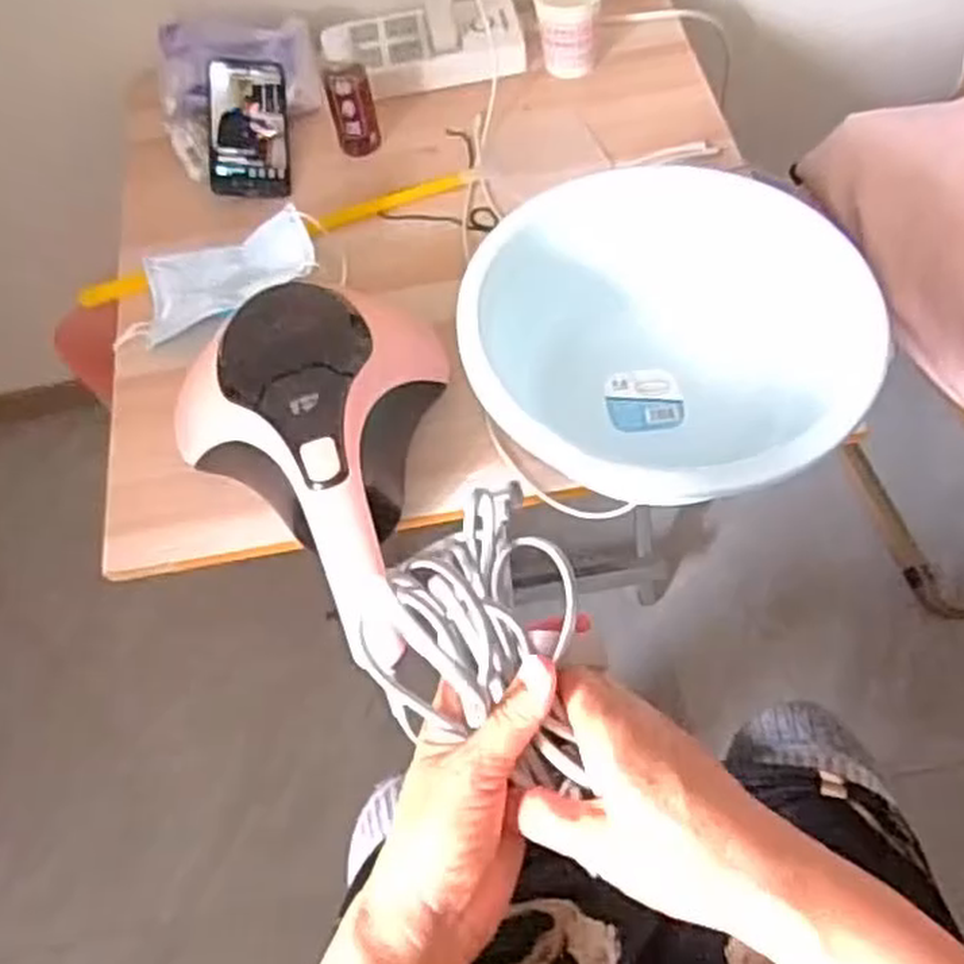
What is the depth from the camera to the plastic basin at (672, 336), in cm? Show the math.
Opposite edges: (454, 328), (889, 328)
Real size across the line of sight ≈ 32.4 cm
Size in the image = 889 − 454 = 435 px
Focal length ≈ 890 px
Distance from the camera = focal length × real size ÷ size in the image = 890 × 32.4 ÷ 435 = 66.3 cm
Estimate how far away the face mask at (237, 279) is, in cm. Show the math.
Opposite edges: (151, 303), (313, 241)
Real size across the line of sight ≈ 14.9 cm
Size in the image = √((313 − 151)² + (303 − 241)²) = 173 px
Distance from the camera = focal length × real size ÷ size in the image = 890 × 14.9 ÷ 173 = 76.7 cm
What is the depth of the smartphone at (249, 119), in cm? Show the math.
Opposite edges: (249, 60), (249, 197)
Real size across the line of sight ≈ 13.7 cm
Size in the image = 197 − 60 = 137 px
Distance from the camera = focal length × real size ÷ size in the image = 890 × 13.7 ÷ 137 = 89.0 cm
